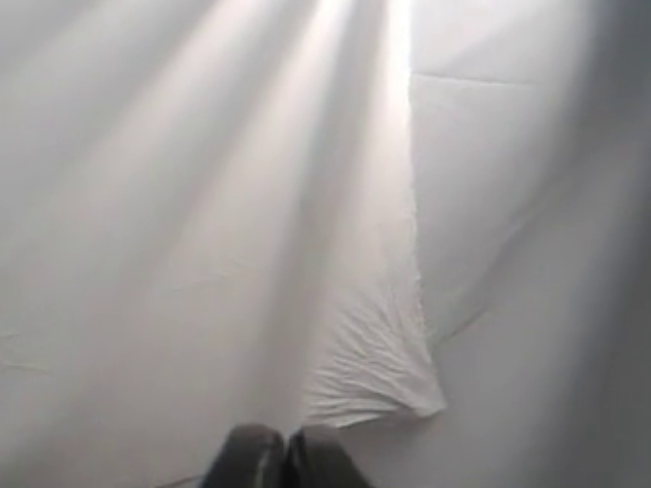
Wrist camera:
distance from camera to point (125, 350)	1.186 meters
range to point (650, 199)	1.189 meters
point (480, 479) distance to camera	1.189 meters
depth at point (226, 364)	1.186 meters
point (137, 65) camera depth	1.180 meters
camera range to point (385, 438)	1.194 meters
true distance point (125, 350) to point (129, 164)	0.233 meters
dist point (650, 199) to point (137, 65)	0.646 meters
